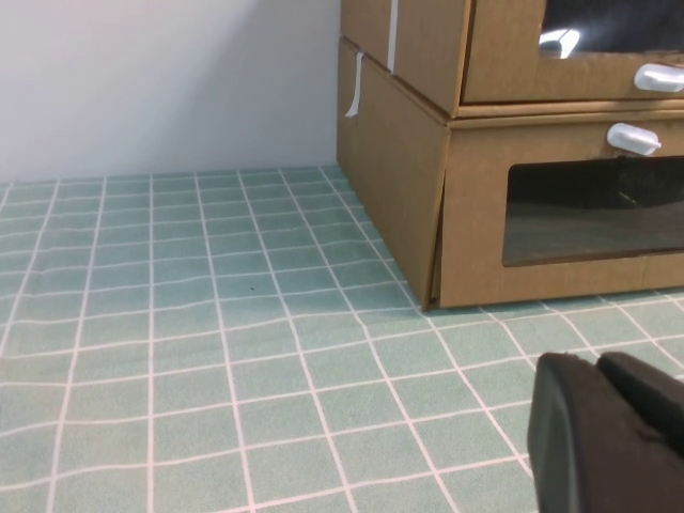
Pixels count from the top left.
Range to the spot at pixel (31,202)?
(1) 16.5 inches (2) 77.6 inches (3) 27.6 inches (4) 46.3 inches
3
does the spot at pixel (359,290) sit closer to the lens than the spot at pixel (98,347) does
(1) No (2) Yes
1
If I'm looking through this camera, how far away is the spot at pixel (534,298)?
(1) 19.9 inches (2) 72.2 inches (3) 37.9 inches
1
